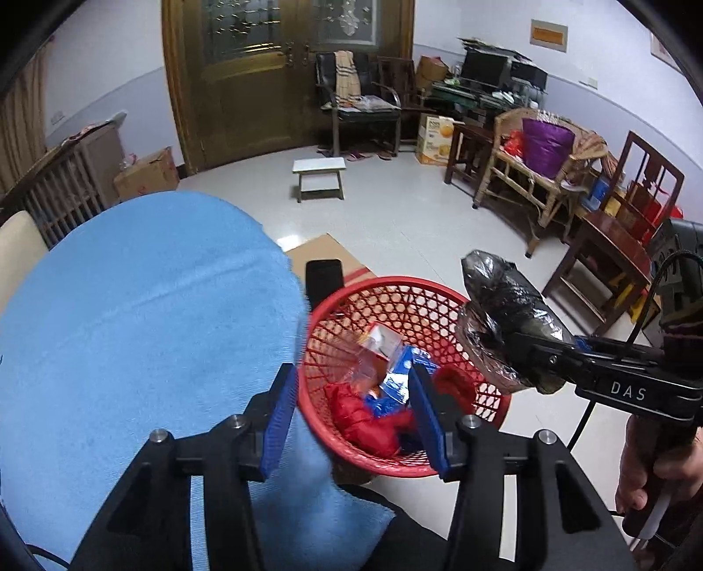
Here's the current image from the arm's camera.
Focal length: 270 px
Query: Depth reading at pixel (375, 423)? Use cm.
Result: 28.1cm
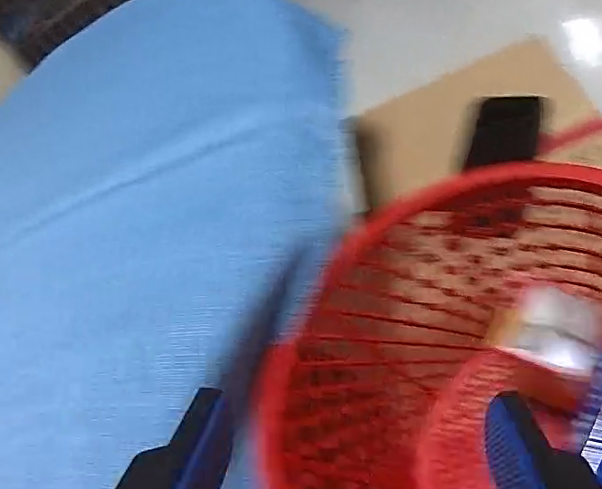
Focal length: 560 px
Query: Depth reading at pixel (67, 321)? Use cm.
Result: 34.2cm
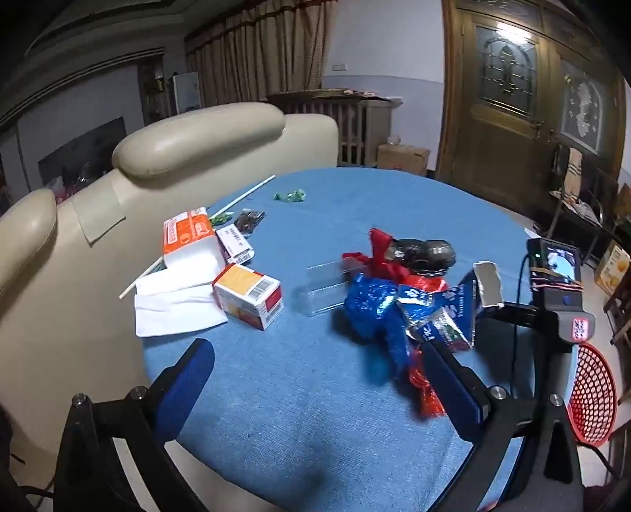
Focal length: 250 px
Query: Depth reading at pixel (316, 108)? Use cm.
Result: 211.6cm
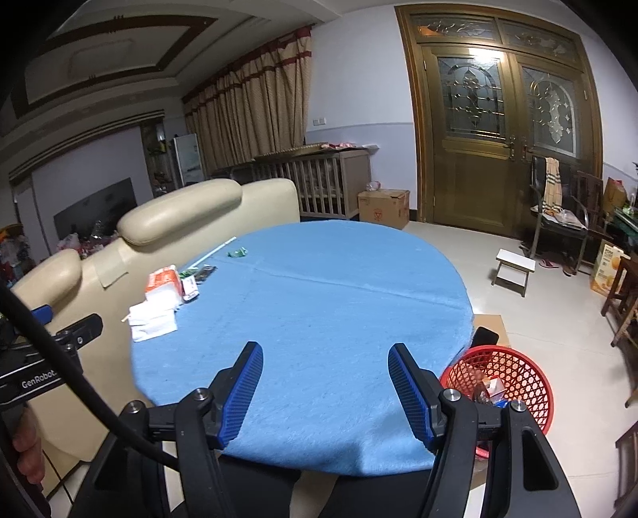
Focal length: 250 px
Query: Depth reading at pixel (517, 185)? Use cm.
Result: 179.1cm
